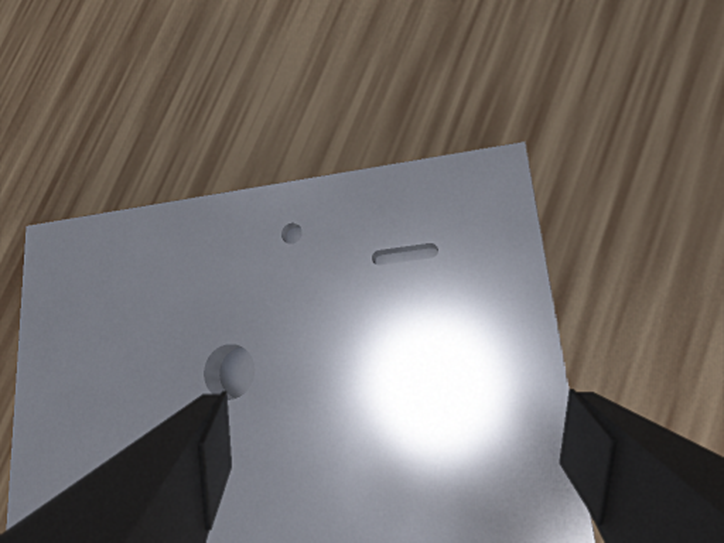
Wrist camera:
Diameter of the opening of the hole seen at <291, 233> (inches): 0.3
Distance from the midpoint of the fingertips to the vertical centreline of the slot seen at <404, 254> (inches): 2.0
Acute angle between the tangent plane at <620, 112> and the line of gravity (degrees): 90
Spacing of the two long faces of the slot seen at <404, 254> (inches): 0.2
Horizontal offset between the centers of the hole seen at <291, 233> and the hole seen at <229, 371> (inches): 2.1
